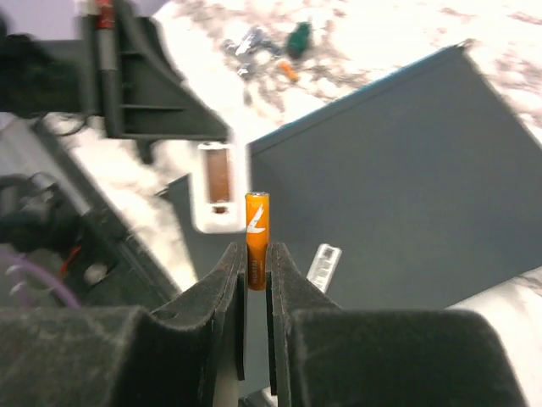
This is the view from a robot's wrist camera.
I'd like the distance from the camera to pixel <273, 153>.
Somewhere near 0.449 m.
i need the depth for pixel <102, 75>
0.240 m or so.
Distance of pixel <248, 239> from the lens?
Roughly 0.138 m from the viewpoint.
